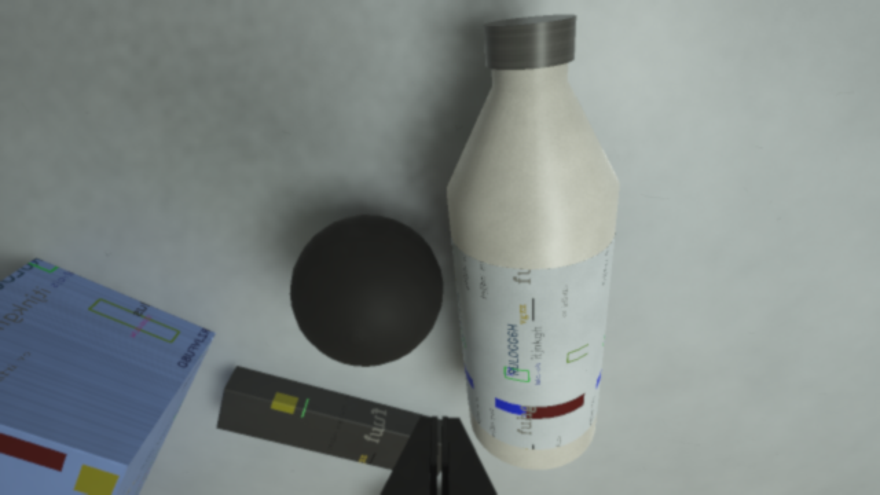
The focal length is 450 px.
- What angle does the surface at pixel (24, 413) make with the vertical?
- 0 degrees
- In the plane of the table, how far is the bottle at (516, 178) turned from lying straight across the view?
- 84 degrees
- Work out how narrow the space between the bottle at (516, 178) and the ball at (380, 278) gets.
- 0.006 meters
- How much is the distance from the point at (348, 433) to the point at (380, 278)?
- 0.147 meters
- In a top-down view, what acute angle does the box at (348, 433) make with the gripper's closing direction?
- 20 degrees
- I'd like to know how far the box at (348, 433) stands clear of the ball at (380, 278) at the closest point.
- 0.073 meters
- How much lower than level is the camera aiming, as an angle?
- 60 degrees
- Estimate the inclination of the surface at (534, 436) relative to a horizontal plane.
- 7 degrees
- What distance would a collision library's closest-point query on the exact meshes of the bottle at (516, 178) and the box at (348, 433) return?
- 0.045 meters
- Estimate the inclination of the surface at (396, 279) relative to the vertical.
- 40 degrees
